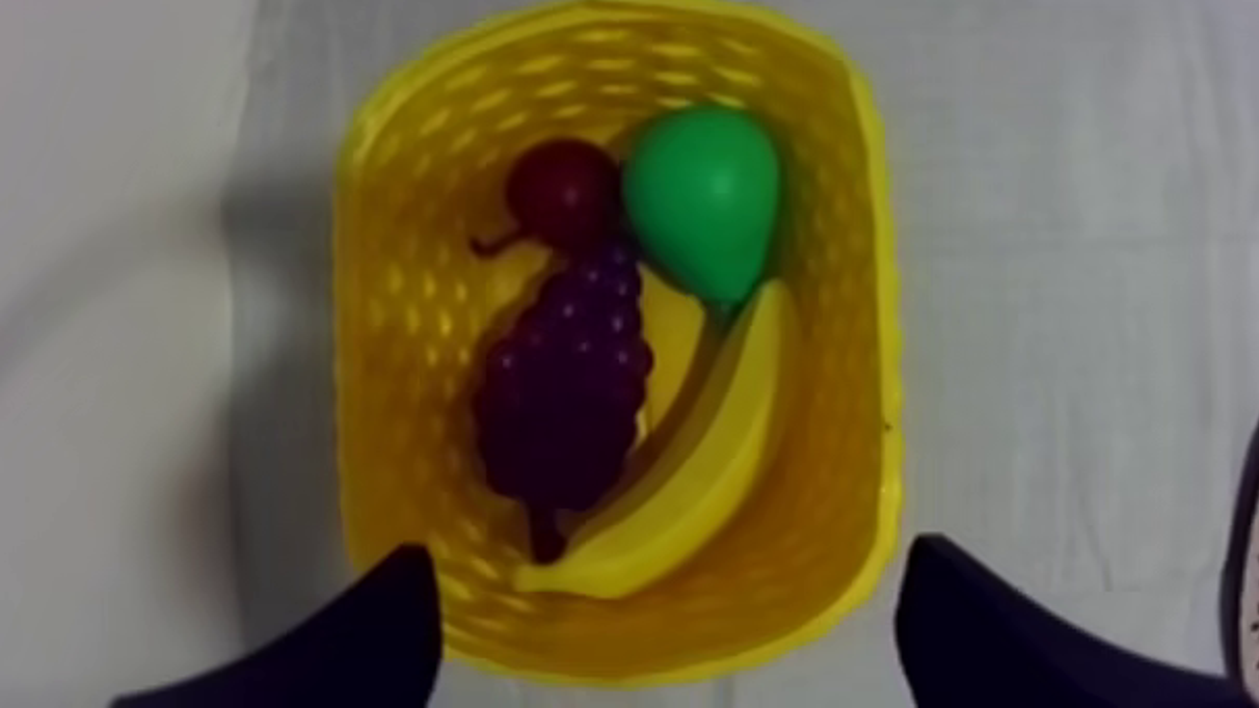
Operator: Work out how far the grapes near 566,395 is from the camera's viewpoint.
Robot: 31.6 cm.
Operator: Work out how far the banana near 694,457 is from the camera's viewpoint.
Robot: 31.1 cm.
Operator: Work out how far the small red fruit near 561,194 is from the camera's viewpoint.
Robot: 31.4 cm.
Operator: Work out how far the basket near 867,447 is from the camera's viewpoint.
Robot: 25.8 cm.
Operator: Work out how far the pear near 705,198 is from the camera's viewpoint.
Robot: 29.7 cm.
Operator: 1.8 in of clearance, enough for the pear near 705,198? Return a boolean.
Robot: False
